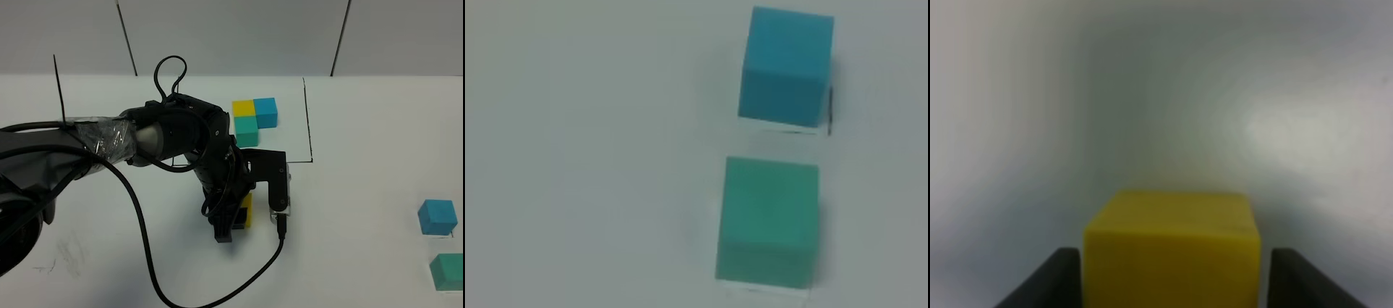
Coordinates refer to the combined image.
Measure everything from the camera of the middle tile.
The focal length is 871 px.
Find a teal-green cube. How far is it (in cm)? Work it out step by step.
Pixel: (766, 221)
Edge pixels: (765, 285), (777, 163)
Size in pixels = sqrt((777 - 765)^2 + (285 - 163)^2) = 123 px
Physical size: about 5.4 cm
Distance from the camera = focal length * physical size / size in pixels = 871 * 5.4 / 123 = 38.2 cm
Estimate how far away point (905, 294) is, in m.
0.380
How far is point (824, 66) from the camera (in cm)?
41.1
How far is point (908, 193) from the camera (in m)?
0.413
